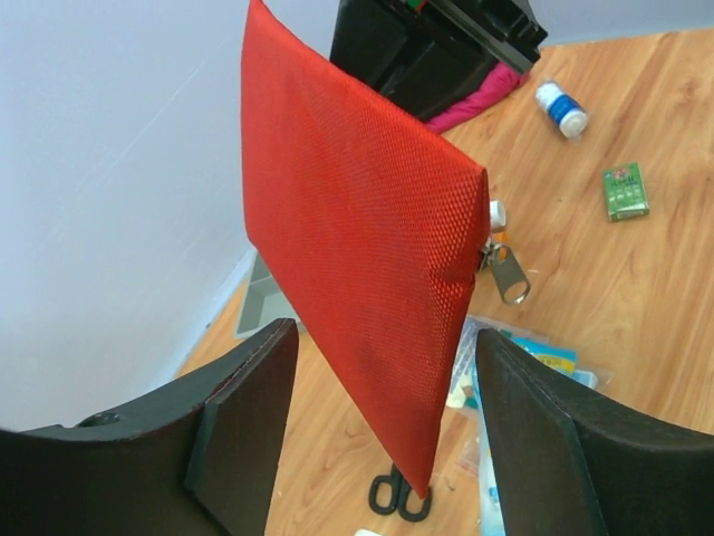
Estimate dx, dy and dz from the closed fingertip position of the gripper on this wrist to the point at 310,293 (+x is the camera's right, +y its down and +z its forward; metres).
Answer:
(-0.028, -0.010, 0.054)

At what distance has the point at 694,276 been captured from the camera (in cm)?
38.6

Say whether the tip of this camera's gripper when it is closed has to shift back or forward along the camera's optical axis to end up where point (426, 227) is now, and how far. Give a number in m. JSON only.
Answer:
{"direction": "back", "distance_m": 0.034}

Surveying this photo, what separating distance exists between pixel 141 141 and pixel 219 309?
0.868ft

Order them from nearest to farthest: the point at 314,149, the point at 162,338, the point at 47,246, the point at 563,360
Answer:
1. the point at 314,149
2. the point at 563,360
3. the point at 47,246
4. the point at 162,338

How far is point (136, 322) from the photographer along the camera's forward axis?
69.3cm

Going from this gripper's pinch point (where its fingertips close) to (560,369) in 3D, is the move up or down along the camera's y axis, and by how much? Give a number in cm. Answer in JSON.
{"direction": "down", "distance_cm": 6.0}

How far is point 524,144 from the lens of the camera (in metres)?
0.585

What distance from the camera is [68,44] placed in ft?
1.906

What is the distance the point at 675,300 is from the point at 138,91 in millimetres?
656

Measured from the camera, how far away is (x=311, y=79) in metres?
0.158

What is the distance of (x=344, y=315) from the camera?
0.176 meters

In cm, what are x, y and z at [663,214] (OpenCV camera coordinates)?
(28.8, -5.0, 43.2)

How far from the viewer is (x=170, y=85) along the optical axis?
0.661 metres

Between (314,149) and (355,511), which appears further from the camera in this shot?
(355,511)

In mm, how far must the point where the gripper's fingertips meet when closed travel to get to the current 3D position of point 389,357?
9

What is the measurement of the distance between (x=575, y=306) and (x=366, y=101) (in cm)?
36.9

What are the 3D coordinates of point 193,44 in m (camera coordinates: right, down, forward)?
(-0.222, -0.305, 0.671)

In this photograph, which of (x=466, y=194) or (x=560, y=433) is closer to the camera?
(x=560, y=433)

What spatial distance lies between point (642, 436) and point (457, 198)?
0.058m

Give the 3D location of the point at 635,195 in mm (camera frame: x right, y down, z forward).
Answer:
(264, -68, 438)

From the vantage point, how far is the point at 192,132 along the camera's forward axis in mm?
691

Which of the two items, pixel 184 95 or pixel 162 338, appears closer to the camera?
pixel 184 95

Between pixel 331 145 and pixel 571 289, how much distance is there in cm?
36.2

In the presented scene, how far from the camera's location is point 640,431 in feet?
0.221

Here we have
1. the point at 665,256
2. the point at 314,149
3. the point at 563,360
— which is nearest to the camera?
the point at 314,149

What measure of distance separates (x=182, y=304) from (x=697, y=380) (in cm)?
64.6
